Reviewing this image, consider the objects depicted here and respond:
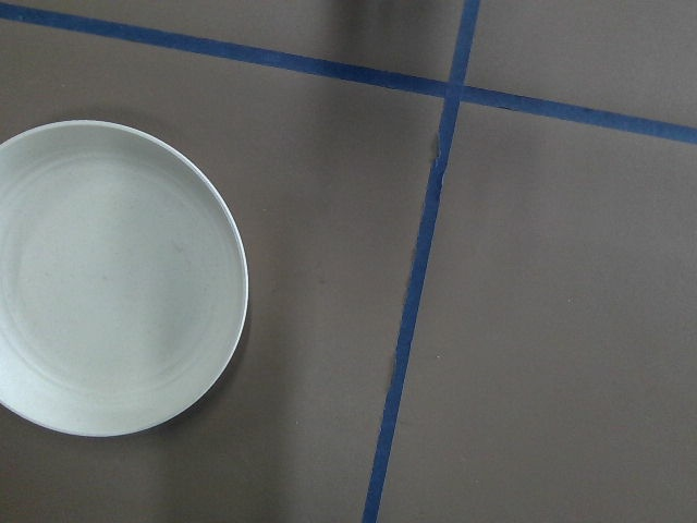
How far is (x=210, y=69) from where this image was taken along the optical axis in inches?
13.09

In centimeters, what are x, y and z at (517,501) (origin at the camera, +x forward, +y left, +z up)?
(35.5, -11.9, -17.1)

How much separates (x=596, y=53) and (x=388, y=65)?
0.441 ft

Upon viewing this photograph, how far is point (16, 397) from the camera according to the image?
1.106 ft

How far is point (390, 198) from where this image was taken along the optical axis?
0.337m

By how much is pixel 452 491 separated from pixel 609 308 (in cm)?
16.7

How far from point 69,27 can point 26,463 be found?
1.013 feet

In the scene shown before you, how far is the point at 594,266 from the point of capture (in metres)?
0.338

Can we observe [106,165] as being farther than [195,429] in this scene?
No

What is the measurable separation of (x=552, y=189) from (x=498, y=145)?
0.046 metres

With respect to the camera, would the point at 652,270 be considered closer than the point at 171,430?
Yes

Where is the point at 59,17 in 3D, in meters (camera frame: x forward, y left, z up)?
(0.332, 0.192, 0.160)

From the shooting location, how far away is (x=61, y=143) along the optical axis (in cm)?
32.4

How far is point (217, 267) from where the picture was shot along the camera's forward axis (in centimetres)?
33.8

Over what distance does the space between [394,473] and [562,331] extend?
15.3 centimetres

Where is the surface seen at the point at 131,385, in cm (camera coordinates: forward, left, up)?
(34.6, 15.0, -8.6)

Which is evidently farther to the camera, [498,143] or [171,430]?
[171,430]

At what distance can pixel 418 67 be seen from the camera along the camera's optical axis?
1.077 ft

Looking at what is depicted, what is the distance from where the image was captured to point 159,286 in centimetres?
34.4

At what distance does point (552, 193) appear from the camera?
334 millimetres

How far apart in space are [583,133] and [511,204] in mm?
65
